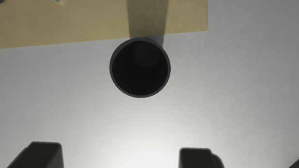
Question: Along the viewing direction, how far away is the surface at [141, 49]? Use a full sentence.
Answer: The camera is separated from the surface at [141, 49] by 37.9 cm.

Question: What's the depth to the cup at [140, 67]? Use a full sentence.
Answer: The cup at [140, 67] appears at a camera distance of 37.6 cm.

Question: Say the depth of the surface at [6, 31]. Use a full sentence.
Answer: From the lens, the surface at [6, 31] is about 38.7 cm away.

